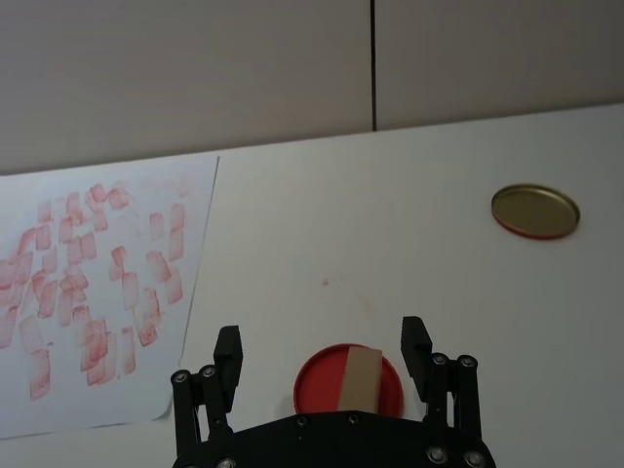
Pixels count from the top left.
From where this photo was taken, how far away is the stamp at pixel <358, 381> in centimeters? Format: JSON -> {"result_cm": 21.2}
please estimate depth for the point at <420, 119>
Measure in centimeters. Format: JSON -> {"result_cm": 44.3}
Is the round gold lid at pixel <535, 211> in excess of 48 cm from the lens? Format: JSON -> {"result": false}
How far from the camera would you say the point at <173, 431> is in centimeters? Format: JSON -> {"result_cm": 23.1}
